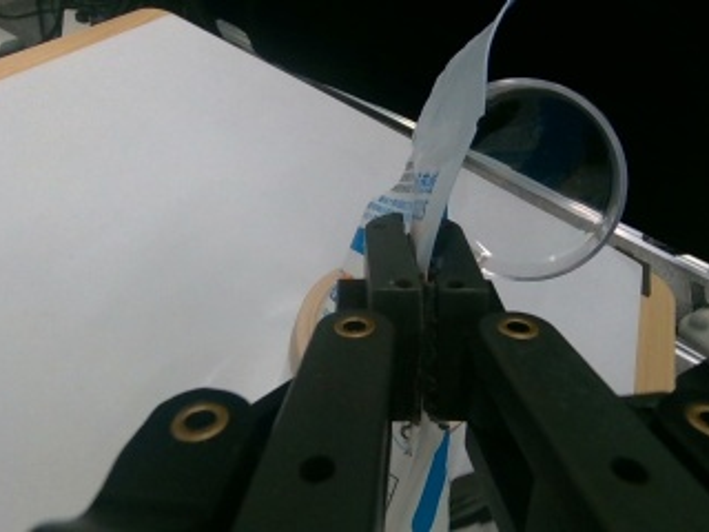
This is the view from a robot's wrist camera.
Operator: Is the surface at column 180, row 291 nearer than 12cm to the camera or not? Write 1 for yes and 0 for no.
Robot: 0
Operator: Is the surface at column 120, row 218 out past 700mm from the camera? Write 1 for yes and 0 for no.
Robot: 0
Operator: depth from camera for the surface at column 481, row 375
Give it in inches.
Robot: 3.0in
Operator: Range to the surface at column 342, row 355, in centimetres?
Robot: 7.1cm
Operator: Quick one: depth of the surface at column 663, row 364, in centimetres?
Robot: 35.5cm
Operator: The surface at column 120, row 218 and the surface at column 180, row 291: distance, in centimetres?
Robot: 6.8cm
